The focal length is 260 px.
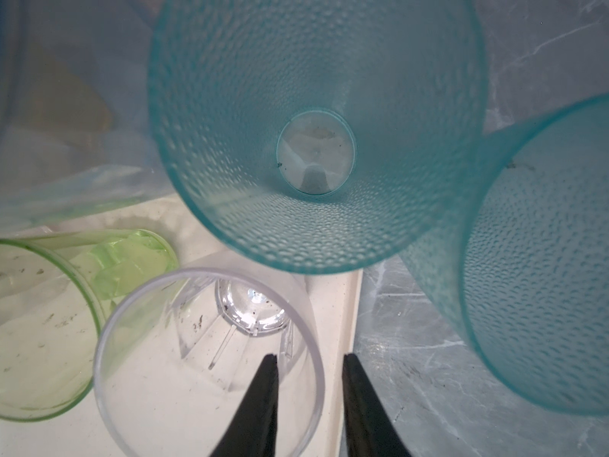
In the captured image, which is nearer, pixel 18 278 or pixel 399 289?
pixel 18 278

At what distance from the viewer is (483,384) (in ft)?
0.628

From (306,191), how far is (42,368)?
0.163m

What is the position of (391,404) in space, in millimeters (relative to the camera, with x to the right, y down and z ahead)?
(67, 126, 197)

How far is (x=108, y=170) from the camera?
177 millimetres

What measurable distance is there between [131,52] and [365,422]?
0.222m

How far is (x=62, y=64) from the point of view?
0.170 m

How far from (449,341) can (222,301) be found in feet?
0.553

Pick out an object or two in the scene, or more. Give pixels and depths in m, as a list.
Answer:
- dimpled teal tumbler [316,130]: 0.169 m

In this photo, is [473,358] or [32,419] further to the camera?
[473,358]

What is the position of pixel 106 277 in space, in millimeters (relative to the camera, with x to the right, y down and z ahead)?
(-87, 20, 118)

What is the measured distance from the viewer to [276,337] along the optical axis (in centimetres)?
18.4

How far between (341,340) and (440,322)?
0.244ft

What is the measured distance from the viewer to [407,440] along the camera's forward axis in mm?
201

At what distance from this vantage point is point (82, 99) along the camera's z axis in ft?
0.566

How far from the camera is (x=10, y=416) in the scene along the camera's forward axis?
0.115 metres

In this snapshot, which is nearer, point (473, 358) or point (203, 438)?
point (203, 438)

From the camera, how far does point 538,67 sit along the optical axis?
157mm
